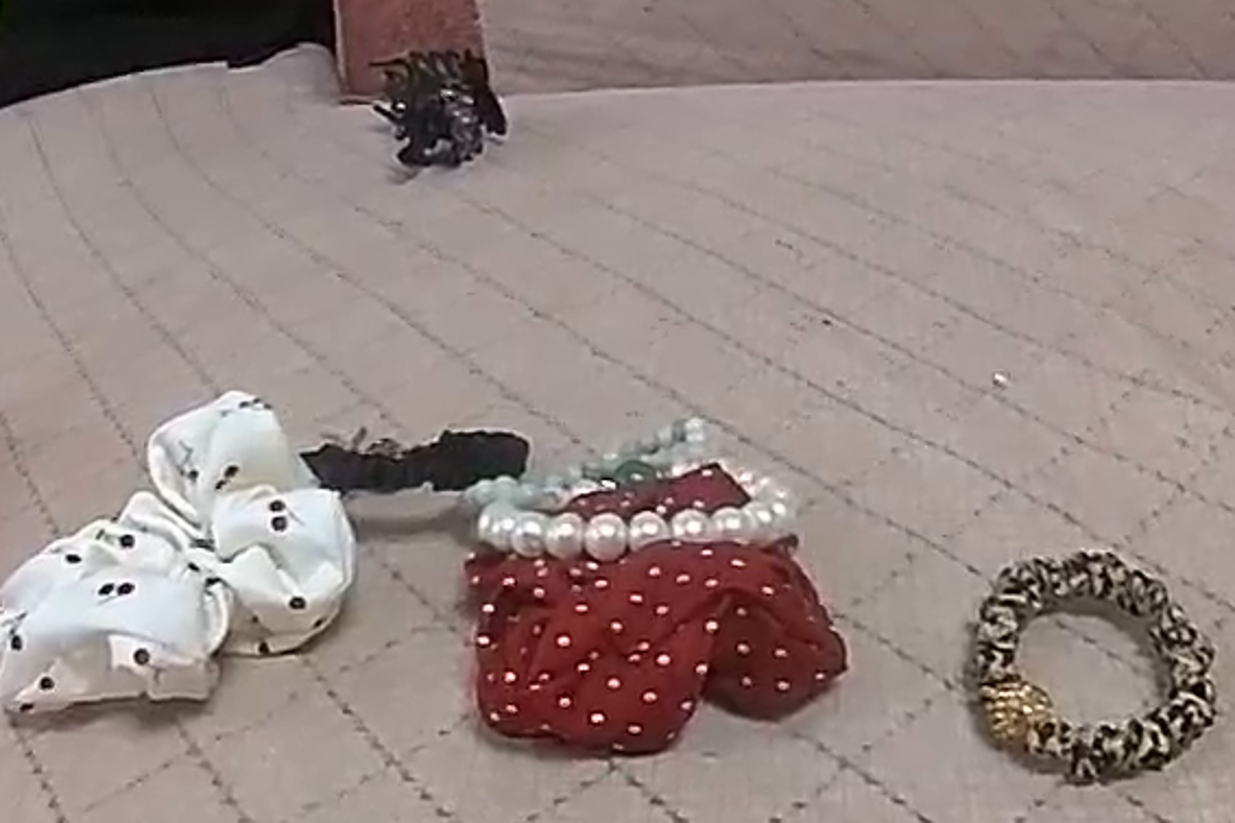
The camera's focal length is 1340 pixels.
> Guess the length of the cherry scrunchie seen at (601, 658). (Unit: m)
0.074
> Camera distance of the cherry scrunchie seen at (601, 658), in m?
0.264
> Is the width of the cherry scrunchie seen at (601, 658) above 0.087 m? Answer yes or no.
no
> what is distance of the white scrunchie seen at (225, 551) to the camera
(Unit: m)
0.299
